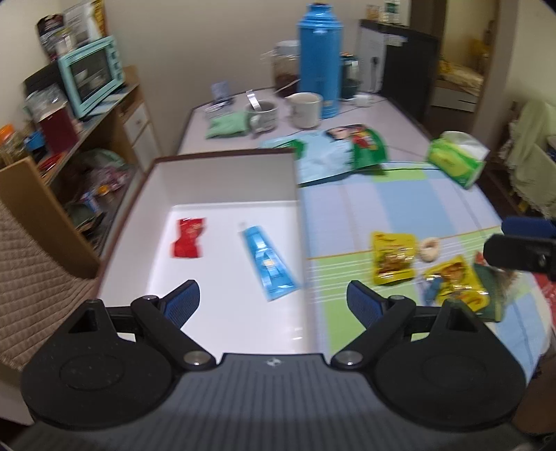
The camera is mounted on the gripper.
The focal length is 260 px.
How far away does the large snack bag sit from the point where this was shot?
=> 51.1 cm
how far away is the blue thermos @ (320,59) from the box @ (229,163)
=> 43.0 cm
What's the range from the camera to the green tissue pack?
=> 48.8 cm
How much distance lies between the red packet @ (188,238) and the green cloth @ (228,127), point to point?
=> 39.0 cm
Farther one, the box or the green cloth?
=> the green cloth
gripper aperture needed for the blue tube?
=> 3.9 cm
